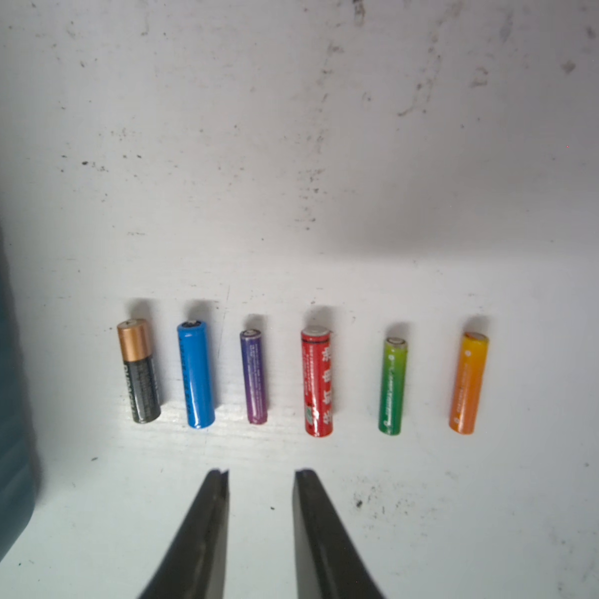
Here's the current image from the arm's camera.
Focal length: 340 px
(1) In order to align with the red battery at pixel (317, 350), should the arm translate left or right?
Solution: right
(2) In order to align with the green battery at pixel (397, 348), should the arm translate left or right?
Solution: right
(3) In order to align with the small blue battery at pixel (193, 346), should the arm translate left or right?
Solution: left
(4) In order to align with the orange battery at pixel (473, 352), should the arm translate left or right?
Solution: right
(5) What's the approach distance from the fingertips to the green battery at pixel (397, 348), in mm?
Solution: 61
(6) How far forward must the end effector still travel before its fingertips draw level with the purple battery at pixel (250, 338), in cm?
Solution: 6.8
